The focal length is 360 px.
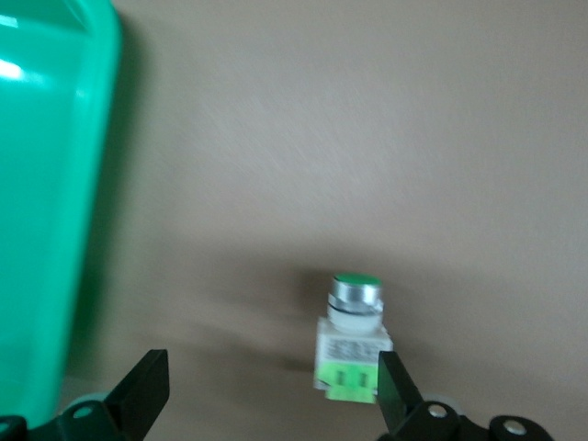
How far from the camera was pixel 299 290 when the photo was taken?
0.693ft

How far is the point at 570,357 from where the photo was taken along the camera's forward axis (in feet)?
0.677

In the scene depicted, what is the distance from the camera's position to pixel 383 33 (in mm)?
195

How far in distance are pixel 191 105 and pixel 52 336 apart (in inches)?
5.77

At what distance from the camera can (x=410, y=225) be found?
20.4cm

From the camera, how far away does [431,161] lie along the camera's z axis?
0.656 ft

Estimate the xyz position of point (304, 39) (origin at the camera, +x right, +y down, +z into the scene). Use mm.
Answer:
(4, -103, 198)

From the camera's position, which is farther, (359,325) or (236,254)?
(236,254)

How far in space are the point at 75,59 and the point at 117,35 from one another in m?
0.041

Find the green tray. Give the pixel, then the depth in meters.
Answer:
(46,184), 0.211 meters

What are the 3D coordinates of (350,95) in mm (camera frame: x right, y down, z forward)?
(30, -73, 199)

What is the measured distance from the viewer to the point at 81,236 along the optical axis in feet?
0.609

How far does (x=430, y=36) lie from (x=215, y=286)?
0.187 m

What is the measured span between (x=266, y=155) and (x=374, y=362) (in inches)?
5.02

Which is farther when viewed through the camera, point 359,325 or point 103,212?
point 103,212

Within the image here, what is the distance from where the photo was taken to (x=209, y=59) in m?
0.201

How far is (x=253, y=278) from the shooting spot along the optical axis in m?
0.212
